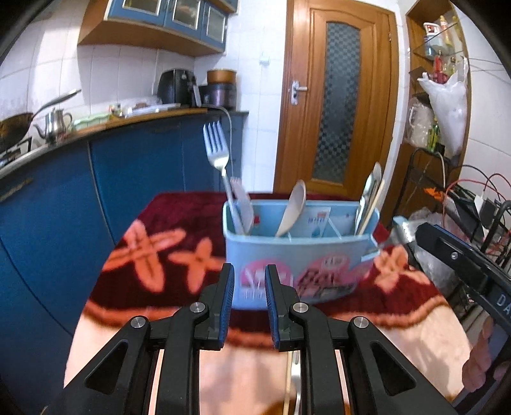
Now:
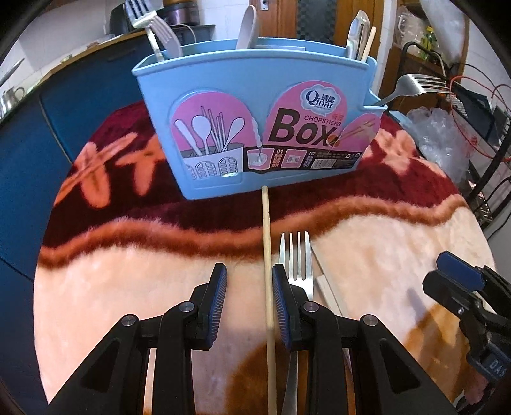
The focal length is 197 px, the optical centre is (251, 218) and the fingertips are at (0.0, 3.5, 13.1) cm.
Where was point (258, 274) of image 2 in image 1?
[280, 361]
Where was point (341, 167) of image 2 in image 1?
[341, 292]
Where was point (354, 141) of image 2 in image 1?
[352, 278]
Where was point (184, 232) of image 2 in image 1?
[232, 330]
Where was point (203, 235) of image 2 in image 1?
[245, 334]
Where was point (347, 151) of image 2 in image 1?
[346, 284]
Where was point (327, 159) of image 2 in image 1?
[332, 290]
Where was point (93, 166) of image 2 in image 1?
[145, 250]
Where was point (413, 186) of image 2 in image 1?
[395, 300]
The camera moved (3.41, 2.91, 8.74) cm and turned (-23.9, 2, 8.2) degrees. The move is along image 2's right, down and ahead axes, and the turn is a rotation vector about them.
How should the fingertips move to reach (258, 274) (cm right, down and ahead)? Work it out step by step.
Same point in image 1: (280, 361)
Lens distortion: too large to triangulate
Estimated depth ≈ 12.5 cm
Right of the camera ≈ 0.5 cm
Down from the camera ≈ 3.7 cm
Offset = (right, down, depth) - fingertips = (0.5, 3.7, 12.5) - (0.0, 3.5, 13.1) = (0.5, 0.2, -0.6) cm
Between the fingers? yes
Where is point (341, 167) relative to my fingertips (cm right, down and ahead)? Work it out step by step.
Same point in image 1: (341, 292)
Lens distortion: too large to triangulate
Estimated depth ≈ 17.2 cm
Right of the camera ≈ 8.7 cm
Down from the camera ≈ -4.9 cm
Offset = (right, down, depth) - fingertips = (8.7, -4.9, 17.2) - (0.0, 3.5, 13.1) = (8.7, -8.4, 4.1) cm
Between the fingers? no
